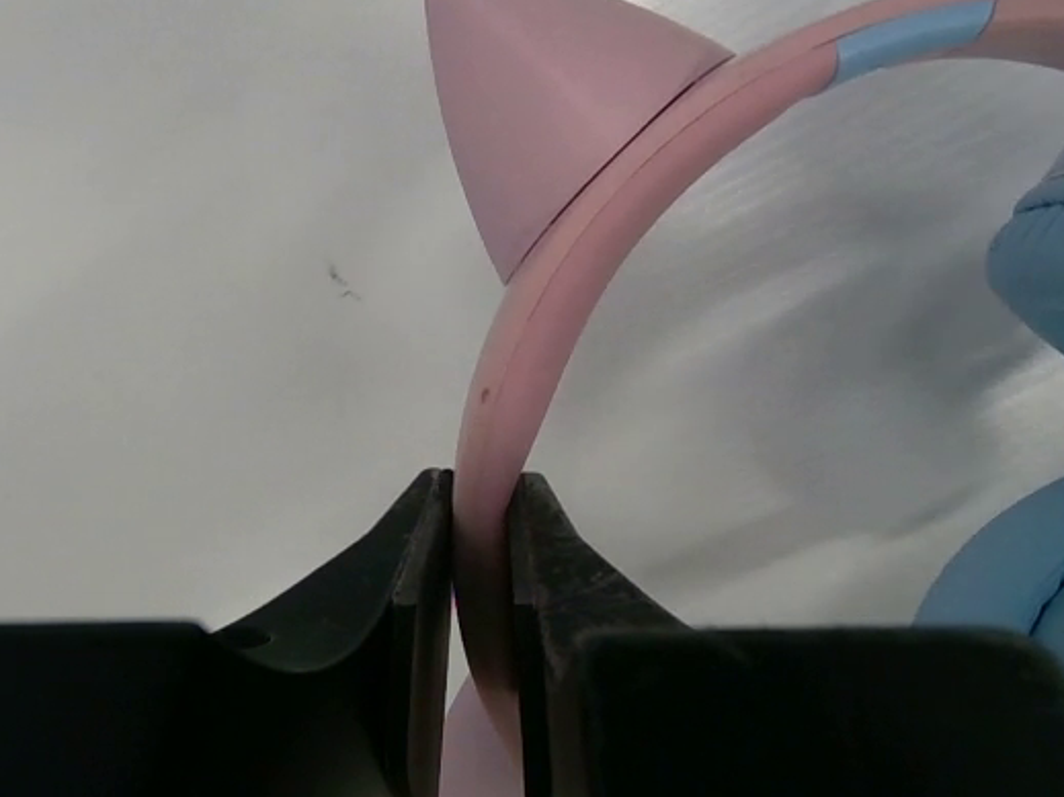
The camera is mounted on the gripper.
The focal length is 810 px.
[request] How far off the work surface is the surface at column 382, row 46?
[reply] It's 0 millimeters up.
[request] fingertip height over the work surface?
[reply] The drop is 93 millimeters.
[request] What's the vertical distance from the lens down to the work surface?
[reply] It's 234 millimeters up.
